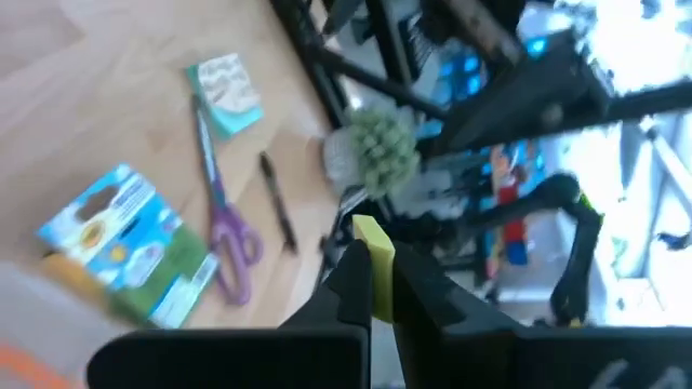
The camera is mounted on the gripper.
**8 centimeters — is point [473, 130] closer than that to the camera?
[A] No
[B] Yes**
A

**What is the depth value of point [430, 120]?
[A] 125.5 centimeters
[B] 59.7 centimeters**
B

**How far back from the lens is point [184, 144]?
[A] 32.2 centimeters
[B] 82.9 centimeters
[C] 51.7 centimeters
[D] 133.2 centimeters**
A

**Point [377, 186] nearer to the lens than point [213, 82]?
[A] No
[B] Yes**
A

